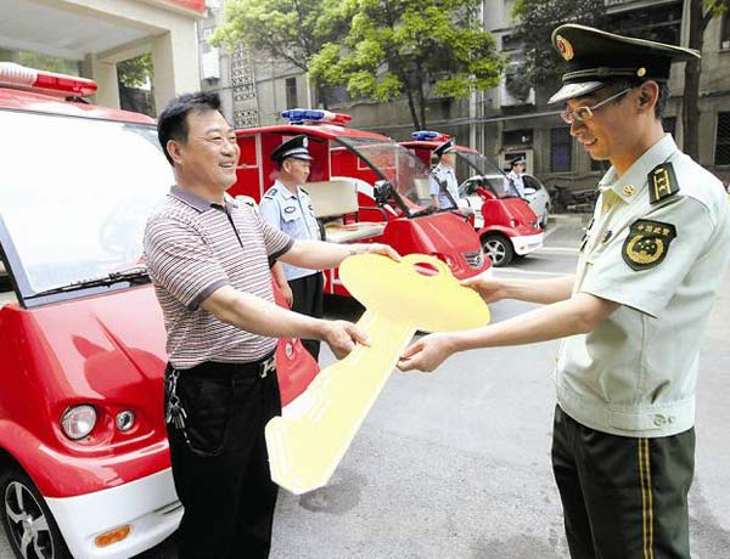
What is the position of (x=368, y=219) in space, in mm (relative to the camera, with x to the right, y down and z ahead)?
(41, -805, 7109)

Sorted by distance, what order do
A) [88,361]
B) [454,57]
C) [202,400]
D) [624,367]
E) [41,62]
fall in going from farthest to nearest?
[454,57] → [41,62] → [88,361] → [202,400] → [624,367]

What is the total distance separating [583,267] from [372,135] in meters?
4.89

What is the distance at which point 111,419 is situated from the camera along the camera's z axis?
192 cm

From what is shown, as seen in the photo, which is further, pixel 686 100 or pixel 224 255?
pixel 686 100

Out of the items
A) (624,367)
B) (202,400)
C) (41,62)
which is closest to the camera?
(624,367)

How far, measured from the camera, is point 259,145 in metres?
5.91

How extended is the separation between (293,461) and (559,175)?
18.4m

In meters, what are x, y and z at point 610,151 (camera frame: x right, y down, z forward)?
(0.64, -0.33, 1.39)

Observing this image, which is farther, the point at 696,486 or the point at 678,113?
the point at 678,113

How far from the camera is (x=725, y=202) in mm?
1271

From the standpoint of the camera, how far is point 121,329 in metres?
2.11

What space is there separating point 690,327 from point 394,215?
14.3 feet

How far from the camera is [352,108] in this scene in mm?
21578

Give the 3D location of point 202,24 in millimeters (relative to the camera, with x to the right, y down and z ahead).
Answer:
(-7778, -12206, 25469)

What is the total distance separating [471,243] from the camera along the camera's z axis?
563 centimetres

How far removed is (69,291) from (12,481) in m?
0.75

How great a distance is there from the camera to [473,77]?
1591 cm

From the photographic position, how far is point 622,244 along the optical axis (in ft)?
4.17

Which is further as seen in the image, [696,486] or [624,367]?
[696,486]

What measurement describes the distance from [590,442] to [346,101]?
21.8 metres

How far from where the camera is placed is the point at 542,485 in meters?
2.71

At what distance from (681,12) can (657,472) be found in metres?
18.1
